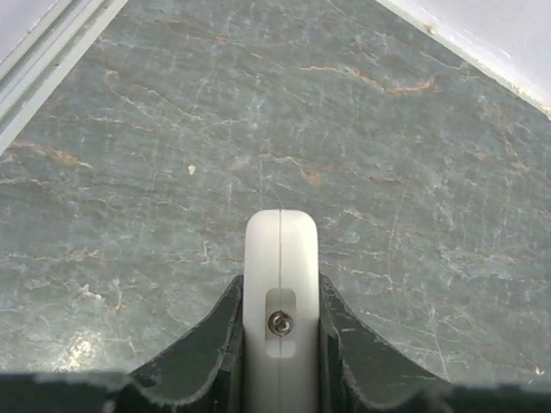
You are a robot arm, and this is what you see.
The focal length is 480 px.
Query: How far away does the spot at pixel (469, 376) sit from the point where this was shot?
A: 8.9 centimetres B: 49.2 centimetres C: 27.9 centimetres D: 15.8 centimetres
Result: B
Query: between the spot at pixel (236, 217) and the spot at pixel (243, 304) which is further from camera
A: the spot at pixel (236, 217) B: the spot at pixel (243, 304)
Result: A
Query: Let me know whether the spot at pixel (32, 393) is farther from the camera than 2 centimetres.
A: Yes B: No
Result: A
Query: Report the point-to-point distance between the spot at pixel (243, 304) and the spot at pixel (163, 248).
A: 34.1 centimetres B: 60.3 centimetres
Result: A
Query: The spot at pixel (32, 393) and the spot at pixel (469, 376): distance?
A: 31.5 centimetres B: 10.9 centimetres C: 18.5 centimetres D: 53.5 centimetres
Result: D
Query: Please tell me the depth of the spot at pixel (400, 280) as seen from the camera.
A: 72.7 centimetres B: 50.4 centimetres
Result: B
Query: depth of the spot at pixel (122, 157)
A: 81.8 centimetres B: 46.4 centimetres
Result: B
